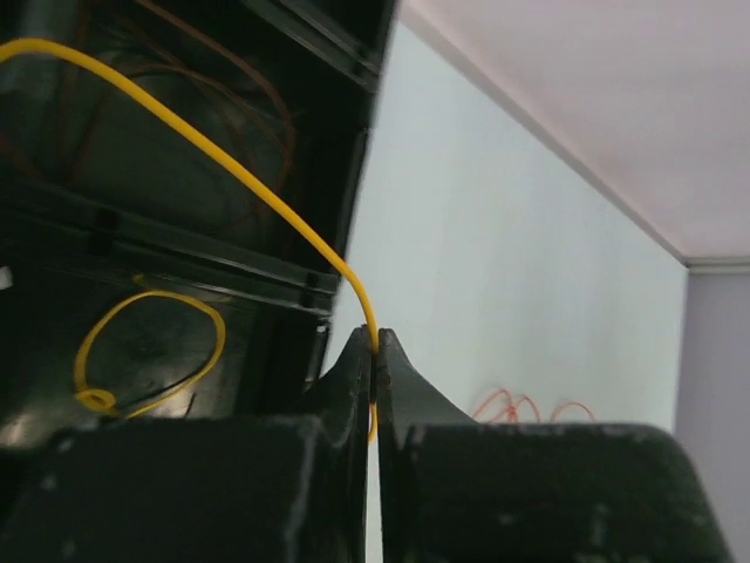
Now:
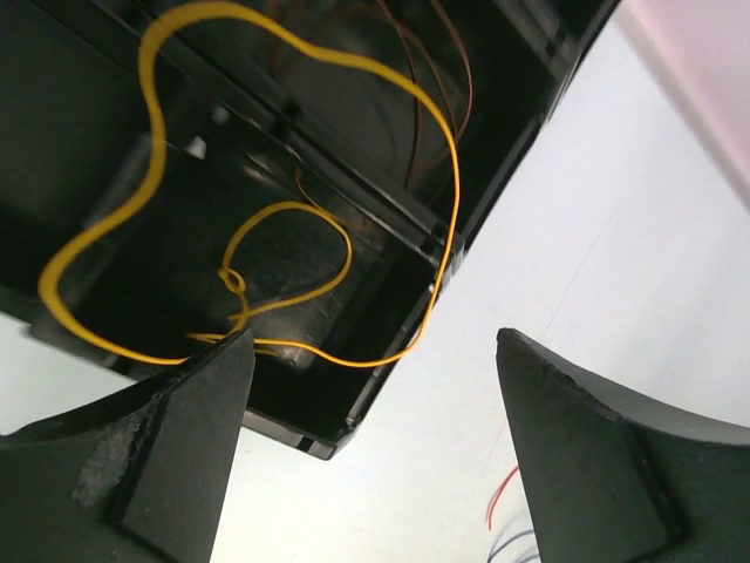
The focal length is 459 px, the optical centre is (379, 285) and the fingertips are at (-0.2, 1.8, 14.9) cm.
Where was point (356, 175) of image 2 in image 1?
[202, 258]
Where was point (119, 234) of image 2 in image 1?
out of view
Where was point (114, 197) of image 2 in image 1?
out of view
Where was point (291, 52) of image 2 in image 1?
[78, 129]
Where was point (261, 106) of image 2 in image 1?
[70, 228]
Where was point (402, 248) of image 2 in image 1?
[278, 307]
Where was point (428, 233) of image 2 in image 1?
[301, 286]
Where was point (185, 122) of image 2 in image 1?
out of view
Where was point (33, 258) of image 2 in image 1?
out of view
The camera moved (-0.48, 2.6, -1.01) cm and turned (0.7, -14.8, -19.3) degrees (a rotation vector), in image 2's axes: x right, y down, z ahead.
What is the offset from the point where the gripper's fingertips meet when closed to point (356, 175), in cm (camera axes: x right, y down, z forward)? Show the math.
In image 1: (202, 258)
Lens distortion: small
With the camera's turn undone = (202, 258) rotated by (-0.7, 14.8, 19.3) degrees = (343, 230)
Parallax in y = 230 - 175 = 55 px
Pixels from centre = 230 - 285 = -55 px
Depth = (focal length · move down - pixels from centre · move ahead) / parallax = (459 · 2.6 - (-55) · (-1.01)) / 55 = (1193.4 - 55.55) / 55 = 1137.85 / 55 = 20.7 cm
Right of the camera = (x - centre x) · depth / focal length = (356 - 379) · 20.7 / 459 = -1.0 cm
Down from the camera = (y - centre y) · depth / focal length = (175 - 285) · 20.7 / 459 = -5.0 cm
From the fingertips = (right, down, depth) - fingertips = (-1.0, -5.0, 20.7) - (-0.2, 1.8, 14.9) = (-0.8, -6.8, 5.8) cm
Is that point where the fingertips would close? no
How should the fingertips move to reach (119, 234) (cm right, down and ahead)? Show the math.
In image 1: out of view, so can't triangulate
Depth by eye ≈ 16.7 cm
Right of the camera ≈ -9.6 cm
Down from the camera ≈ -1.8 cm
From the fingertips = (right, down, depth) - fingertips = (-9.6, -1.8, 16.7) - (-0.2, 1.8, 14.9) = (-9.4, -3.6, 1.8) cm
Is that point where the fingertips would close? no
